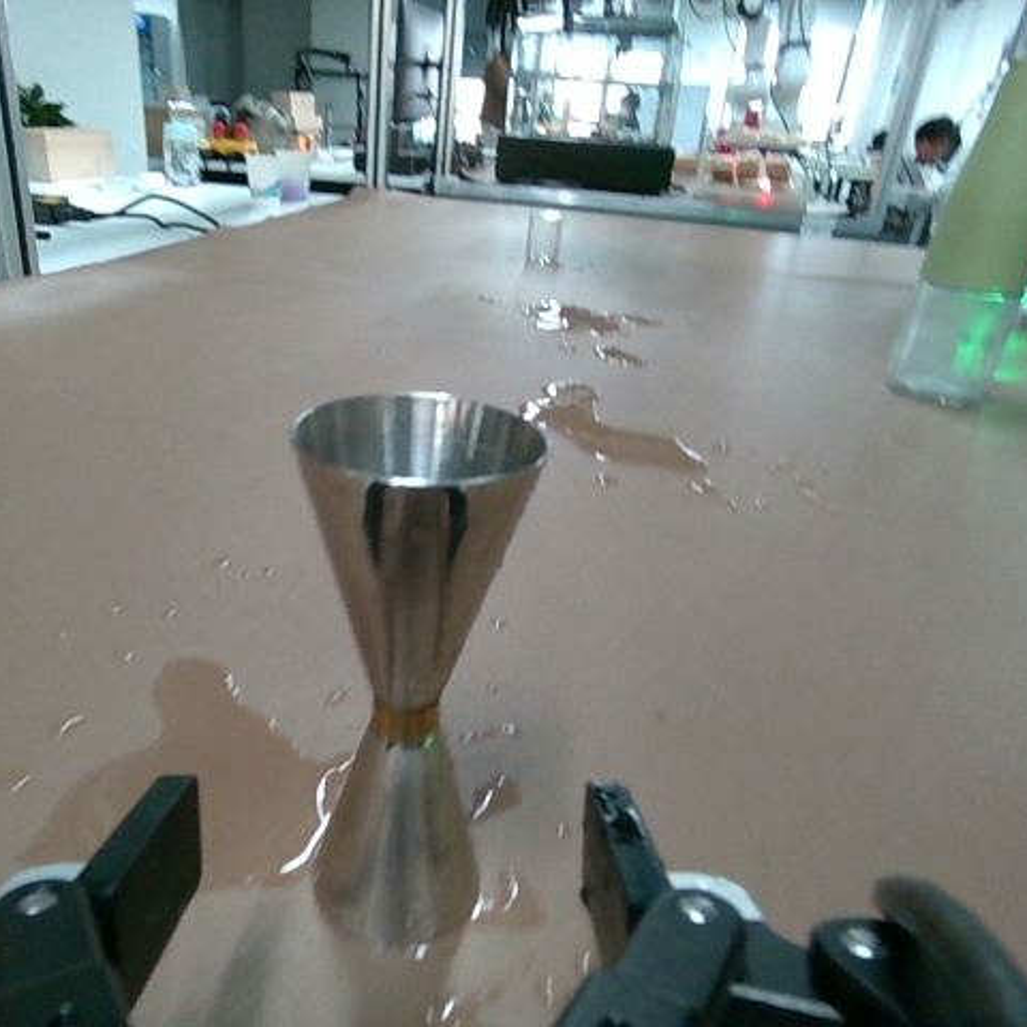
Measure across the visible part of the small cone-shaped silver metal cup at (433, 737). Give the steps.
Real size ≈ 12.5 cm
Edges: (418, 393), (443, 932)
Apparent size = √((443 - 418)² + (932 - 393)²) = 540 px
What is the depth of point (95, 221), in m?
1.194
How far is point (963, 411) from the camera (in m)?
0.616
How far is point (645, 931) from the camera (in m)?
0.104
